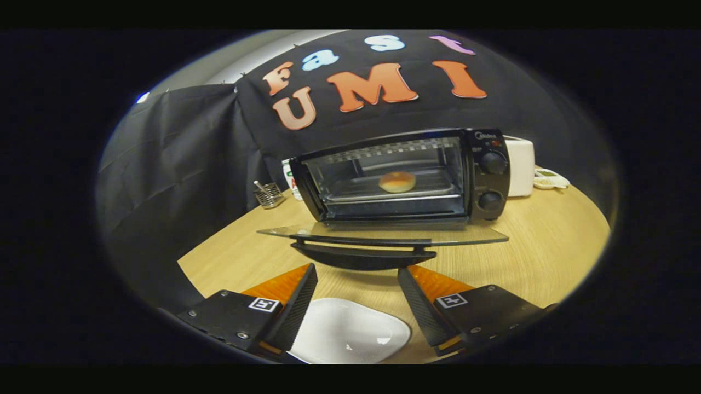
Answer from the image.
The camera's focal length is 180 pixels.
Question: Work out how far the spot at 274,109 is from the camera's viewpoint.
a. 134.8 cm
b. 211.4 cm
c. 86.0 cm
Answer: c

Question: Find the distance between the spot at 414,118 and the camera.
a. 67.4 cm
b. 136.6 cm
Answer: a

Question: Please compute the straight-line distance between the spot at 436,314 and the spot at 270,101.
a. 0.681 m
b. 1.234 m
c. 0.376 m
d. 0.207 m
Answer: b

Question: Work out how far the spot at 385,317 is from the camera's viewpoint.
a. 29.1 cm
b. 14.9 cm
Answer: b

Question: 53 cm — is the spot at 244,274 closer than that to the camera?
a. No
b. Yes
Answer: b

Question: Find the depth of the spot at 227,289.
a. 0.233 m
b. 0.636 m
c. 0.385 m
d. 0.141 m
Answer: a

